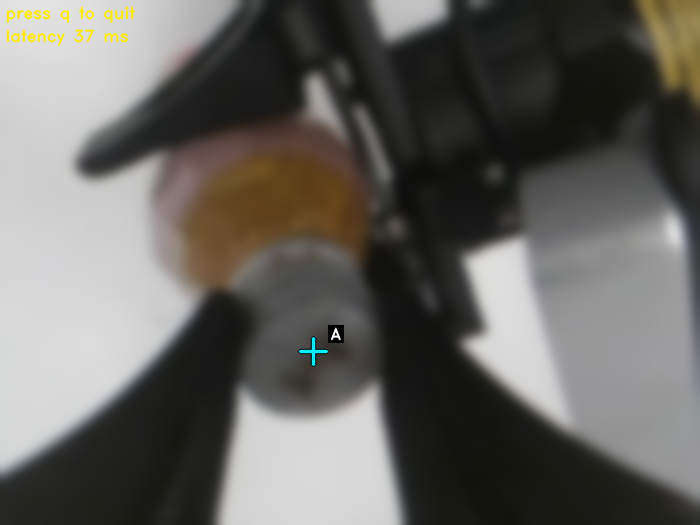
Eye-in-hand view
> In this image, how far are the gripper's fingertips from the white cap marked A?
1.0 cm.
